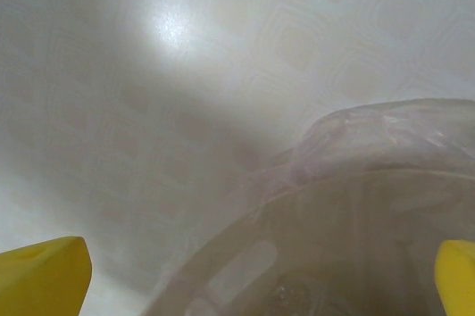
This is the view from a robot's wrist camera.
Relative to the camera, the pinkish liner near [377, 145] sits at a depth of 9.6 inches.
Measured left/right from the fingertips, the pinkish liner near [377, 145] sits 3.1 inches to the right.
